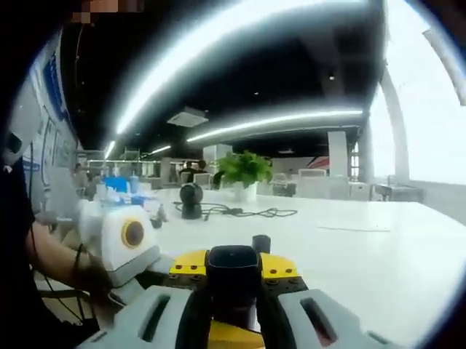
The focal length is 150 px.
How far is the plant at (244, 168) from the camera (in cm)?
88.1
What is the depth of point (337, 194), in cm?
133.1
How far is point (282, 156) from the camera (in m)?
4.963
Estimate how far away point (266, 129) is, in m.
4.256
